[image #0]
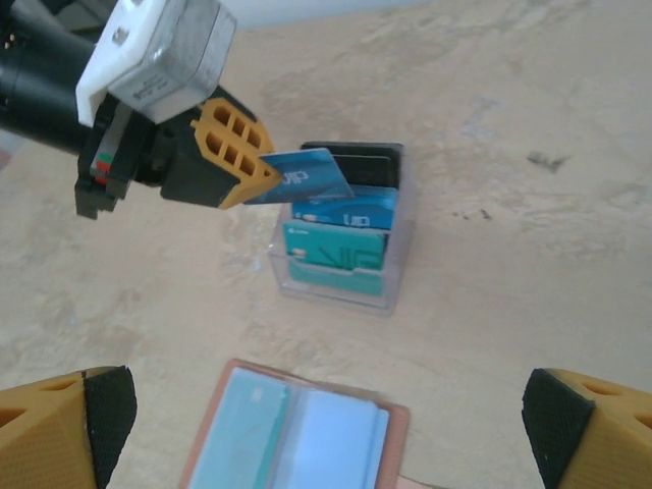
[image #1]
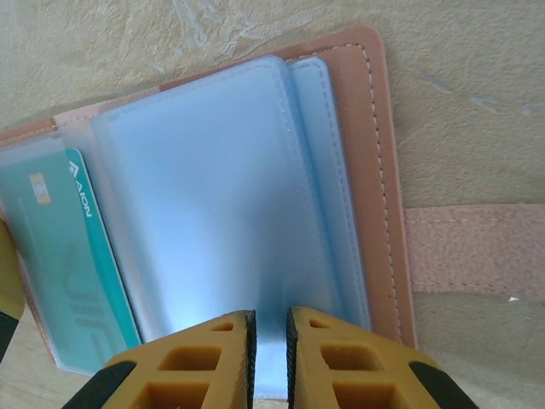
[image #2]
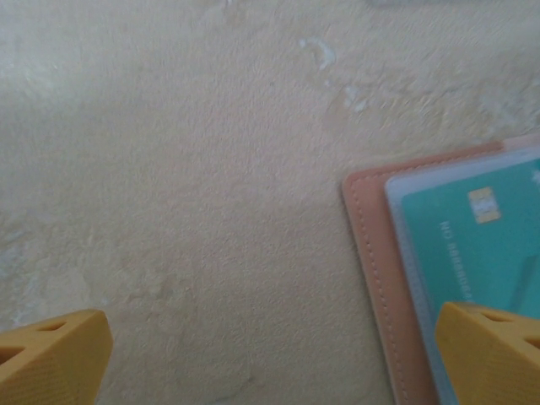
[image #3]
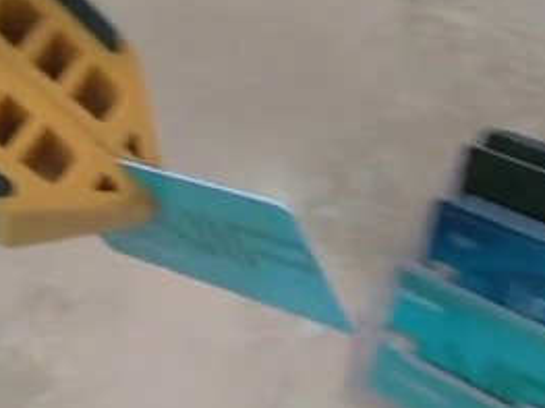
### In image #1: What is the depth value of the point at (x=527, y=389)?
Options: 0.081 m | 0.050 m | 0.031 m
0.081 m

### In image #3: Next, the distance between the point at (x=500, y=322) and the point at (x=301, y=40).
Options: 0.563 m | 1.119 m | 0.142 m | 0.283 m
0.283 m

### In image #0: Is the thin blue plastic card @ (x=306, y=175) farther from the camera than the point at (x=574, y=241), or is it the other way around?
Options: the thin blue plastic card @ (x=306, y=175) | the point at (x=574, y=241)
the point at (x=574, y=241)

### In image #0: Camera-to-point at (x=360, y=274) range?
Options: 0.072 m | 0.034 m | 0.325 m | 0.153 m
0.325 m

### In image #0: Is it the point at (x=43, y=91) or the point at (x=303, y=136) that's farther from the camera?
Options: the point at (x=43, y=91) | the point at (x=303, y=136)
the point at (x=303, y=136)

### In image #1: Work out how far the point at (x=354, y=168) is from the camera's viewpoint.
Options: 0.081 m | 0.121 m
0.081 m

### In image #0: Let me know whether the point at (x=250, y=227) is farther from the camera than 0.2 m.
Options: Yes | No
Yes

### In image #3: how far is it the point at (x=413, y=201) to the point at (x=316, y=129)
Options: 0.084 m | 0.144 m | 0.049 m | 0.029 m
0.084 m

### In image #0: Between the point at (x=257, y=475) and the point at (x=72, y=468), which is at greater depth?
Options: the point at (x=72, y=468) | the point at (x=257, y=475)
the point at (x=257, y=475)

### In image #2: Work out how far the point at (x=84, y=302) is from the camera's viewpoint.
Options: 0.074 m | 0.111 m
0.111 m

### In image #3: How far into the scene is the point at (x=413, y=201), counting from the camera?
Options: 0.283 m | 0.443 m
0.443 m

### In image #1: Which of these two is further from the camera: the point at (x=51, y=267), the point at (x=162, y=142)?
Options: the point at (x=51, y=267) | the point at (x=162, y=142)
the point at (x=51, y=267)

